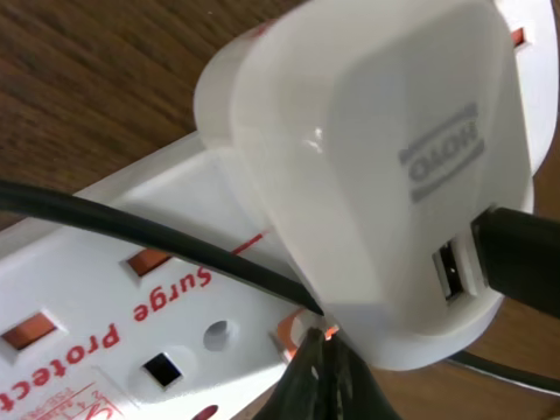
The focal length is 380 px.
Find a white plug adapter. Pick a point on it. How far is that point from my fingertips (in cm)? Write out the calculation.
Where the fingertips would meet: pixel (329, 348), depth ≈ 9.5 cm
White plug adapter: pixel (373, 132), depth ≈ 4.7 cm
Forward = object depth − fingertip depth = 4.7 − 9.5 = -4.8 cm
Right of the fingertips ≈ 0.6 cm
Down from the fingertips ≈ -4.4 cm
Total distance = √(forward² + right² + down²) = √((-4.8)² + 0.6² + (-4.4)²) = 6.5 cm
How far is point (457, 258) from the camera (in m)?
0.063
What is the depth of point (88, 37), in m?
0.078
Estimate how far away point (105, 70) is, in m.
0.081
